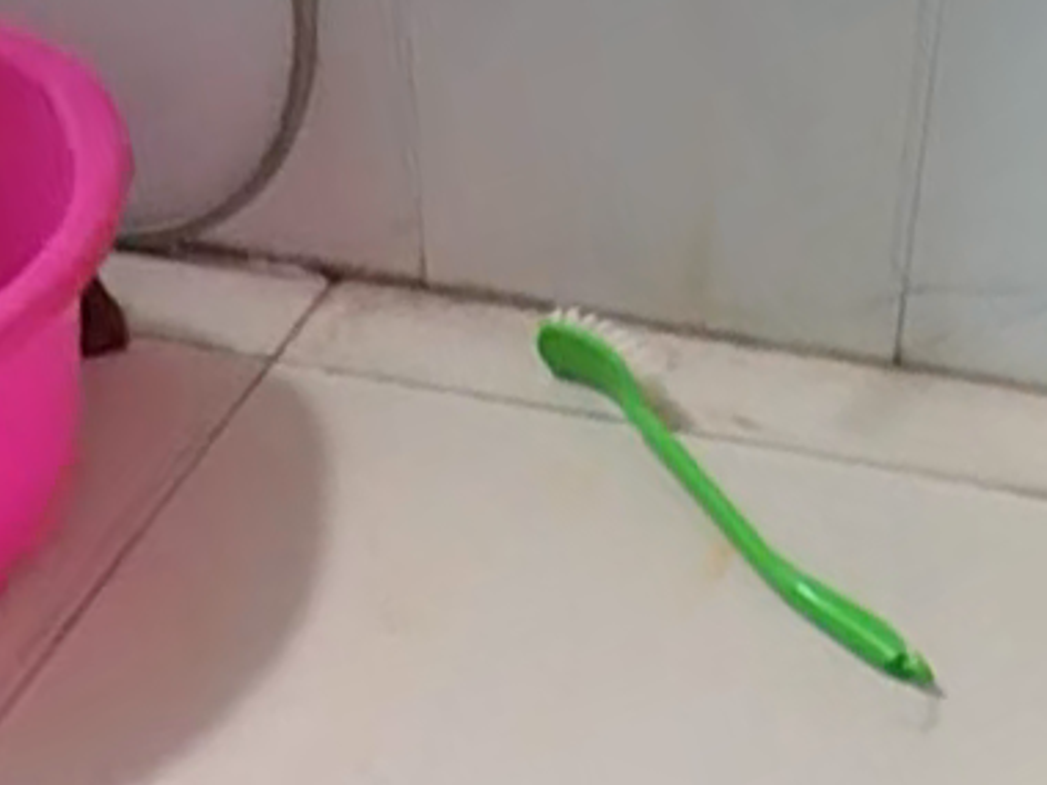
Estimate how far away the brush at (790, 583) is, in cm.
93.1
